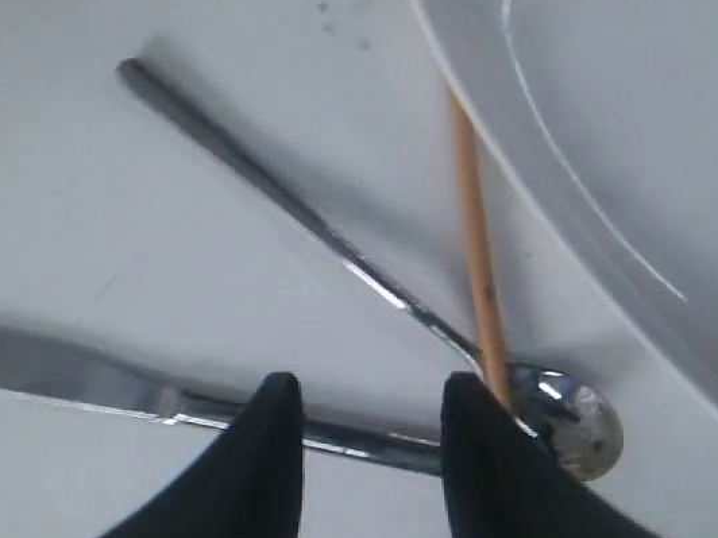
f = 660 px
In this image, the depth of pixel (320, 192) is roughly 0.22 metres.
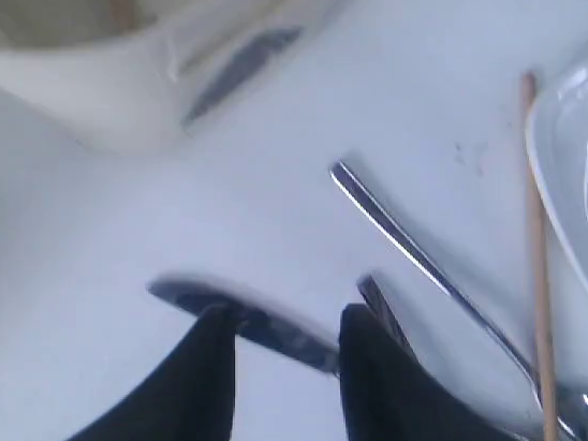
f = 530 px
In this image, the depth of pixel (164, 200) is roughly 0.26 metres.
